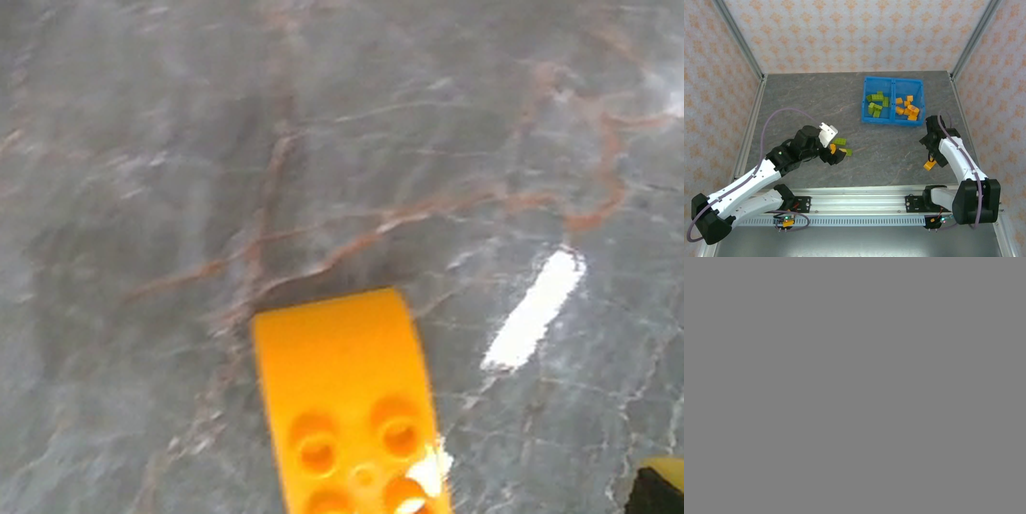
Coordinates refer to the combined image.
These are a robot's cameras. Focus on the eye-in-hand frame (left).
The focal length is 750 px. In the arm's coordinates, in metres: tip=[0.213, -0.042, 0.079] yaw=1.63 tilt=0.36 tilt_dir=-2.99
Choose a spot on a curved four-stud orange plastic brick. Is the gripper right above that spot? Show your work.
Curved four-stud orange plastic brick: pixel (356, 439)
Spot straight below the gripper: (260, 357)
Gap right in the image ~ 0.019 m
Gap up in the image ~ -0.014 m
Image right, in the arm's axes = (cos(yaw), sin(yaw)) = (cos(1.63), sin(1.63)) = (-0.059, 0.998)
Image up, in the arm's axes = (-sin(yaw), cos(yaw)) = (-0.998, -0.059)
Move = gap right * image right + gap up * image up = 0.019 * (-0.059, 0.998) + (-0.014) * (-0.998, -0.059) = (0.013, 0.020) m
New position = tip + move = (0.213, -0.042) + (0.013, 0.020) = (0.226, -0.022) m
Length of the move = sqrt(0.013**2 + 0.020**2) = 0.024 m
Lined up (within 0.02 m)? 0.024 >= 0.02, so no
